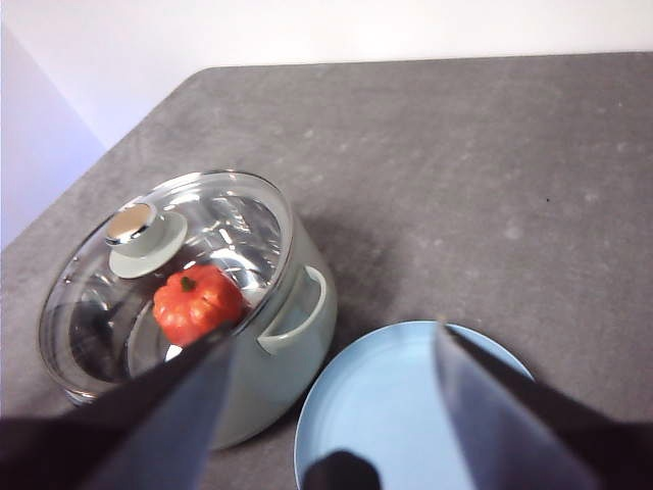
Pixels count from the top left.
distance camera the spot at pixel x=637, y=303
(in mm) Tell me briefly.
Answer: 388 mm.
Can you tell how far the spot at pixel x=392, y=464 is from the camera? (in mm) Tell me briefly.
Answer: The spot at pixel x=392, y=464 sits about 364 mm away.
Which is closer to the camera if you compare the spot at pixel x=170, y=237 and the spot at pixel x=265, y=235? Tell me briefly.
Answer: The spot at pixel x=170, y=237 is nearer the lens.
Camera-to-spot at pixel x=225, y=428 range? (in mm) Tell me briefly.
Answer: I'd estimate 366 mm.
